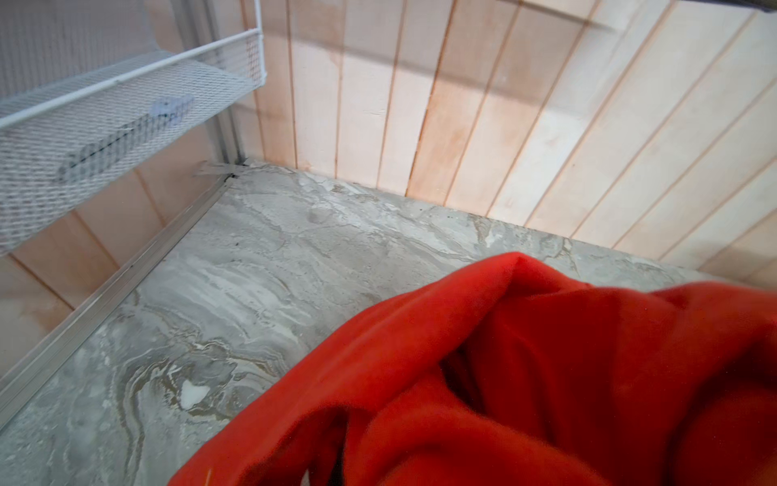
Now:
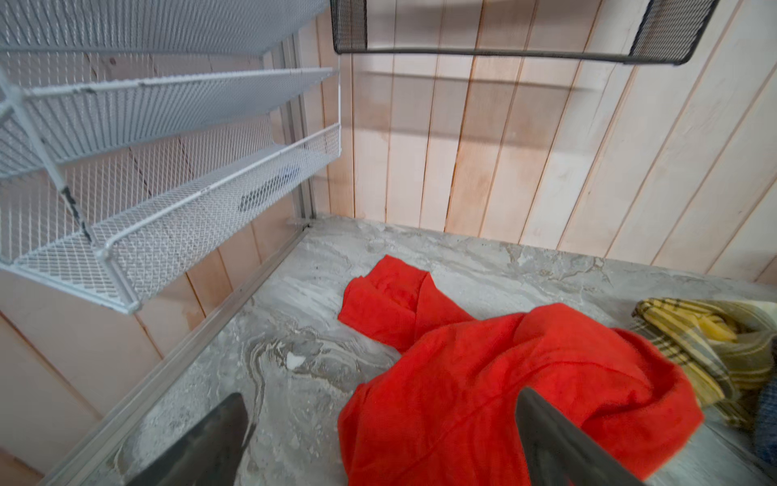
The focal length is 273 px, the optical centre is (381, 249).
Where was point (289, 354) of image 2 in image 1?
[186, 383]
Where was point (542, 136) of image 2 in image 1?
[538, 87]
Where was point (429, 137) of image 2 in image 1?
[395, 68]
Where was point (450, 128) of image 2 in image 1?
[424, 58]
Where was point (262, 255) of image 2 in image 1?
[163, 216]
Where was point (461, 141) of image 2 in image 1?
[437, 80]
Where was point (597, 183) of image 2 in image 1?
[585, 155]
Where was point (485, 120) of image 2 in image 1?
[472, 53]
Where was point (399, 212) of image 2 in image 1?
[353, 166]
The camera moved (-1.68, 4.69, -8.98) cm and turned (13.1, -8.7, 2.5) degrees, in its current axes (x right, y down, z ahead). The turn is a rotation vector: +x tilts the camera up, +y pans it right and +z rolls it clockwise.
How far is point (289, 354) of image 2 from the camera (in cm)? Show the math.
In image 1: (186, 383)
Lens distortion: small, but non-square pixels can throw off triangulation
Estimated depth: about 29.7 cm
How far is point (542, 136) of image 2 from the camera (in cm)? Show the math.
In image 1: (538, 87)
Lens distortion: small, but non-square pixels can throw off triangulation
Estimated depth: about 41.8 cm
